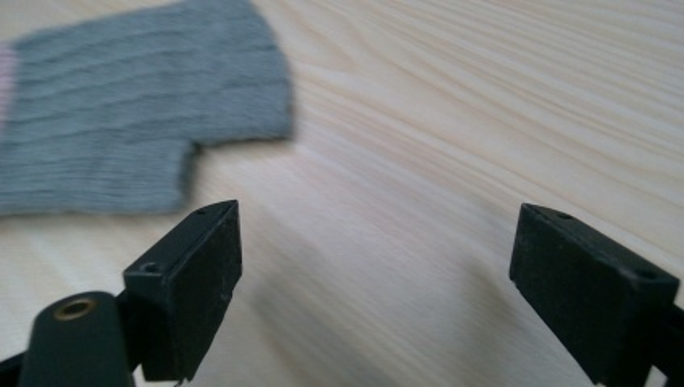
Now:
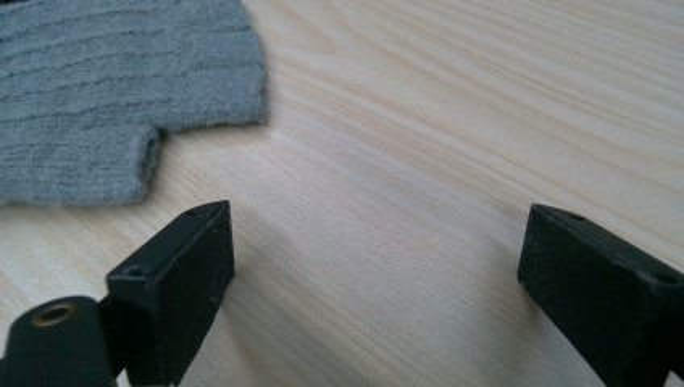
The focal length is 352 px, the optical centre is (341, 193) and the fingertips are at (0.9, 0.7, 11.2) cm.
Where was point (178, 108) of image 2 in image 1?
[212, 124]
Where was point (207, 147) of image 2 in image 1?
[238, 160]
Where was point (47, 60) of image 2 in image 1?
[91, 79]
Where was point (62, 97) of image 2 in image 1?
[106, 114]
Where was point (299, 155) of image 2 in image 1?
[323, 169]
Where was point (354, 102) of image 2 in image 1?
[373, 118]
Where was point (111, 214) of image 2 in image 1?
[153, 222]
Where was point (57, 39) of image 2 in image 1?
[100, 59]
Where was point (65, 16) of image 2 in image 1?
[106, 38]
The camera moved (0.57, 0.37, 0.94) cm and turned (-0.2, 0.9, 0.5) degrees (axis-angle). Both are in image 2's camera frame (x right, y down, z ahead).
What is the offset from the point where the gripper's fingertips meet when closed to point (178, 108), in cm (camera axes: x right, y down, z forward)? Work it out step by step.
Match in image 1: (212, 124)
Lens distortion: small
With the camera's turn undone = (212, 124) rotated by (0.2, -0.9, -0.5) degrees = (205, 123)
Shift in x = 205 − 178 = 27 px
Pixels from centre = 205 − 341 = -136 px
Depth = (focal length × move right − pixels from centre × move ahead) / shift = (352 × 0.57 − (-136) × 0.94) / 27 = (200.64 − (-127.84)) / 27 = 328.48 / 27 = 12.2 cm
Right of the camera = (x − centre x) × depth / focal length = (178 − 341) × 12.2 / 352 = -5.6 cm
Down from the camera = (y − centre y) × depth / focal length = (108 − 193) × 12.2 / 352 = -2.9 cm
Offset = (right, down, depth) − fingertips = (-5.6, -2.9, 12.2) − (0.9, 0.7, 11.2) = (-6.5, -3.6, 1.0) cm
Would closing now pinch that exact spot? no
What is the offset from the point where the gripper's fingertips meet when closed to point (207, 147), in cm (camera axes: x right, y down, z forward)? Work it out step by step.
Match in image 1: (238, 160)
Lens distortion: small
With the camera's turn undone = (238, 160) rotated by (0.2, -0.9, -0.5) degrees = (232, 160)
Shift in x = 232 − 207 = 25 px
Pixels from centre = 232 − 341 = -109 px
Depth = (focal length × move right − pixels from centre × move ahead) / shift = (352 × 0.57 − (-109) × 0.94) / 25 = (200.64 − (-102.46)) / 25 = 303.1 / 25 = 12.1 cm
Right of the camera = (x − centre x) × depth / focal length = (207 − 341) × 12.1 / 352 = -4.6 cm
Down from the camera = (y − centre y) × depth / focal length = (147 − 193) × 12.1 / 352 = -1.6 cm
Offset = (right, down, depth) − fingertips = (-4.6, -1.6, 12.1) − (0.9, 0.7, 11.2) = (-5.5, -2.3, 0.9) cm
Would closing now pinch that exact spot? no
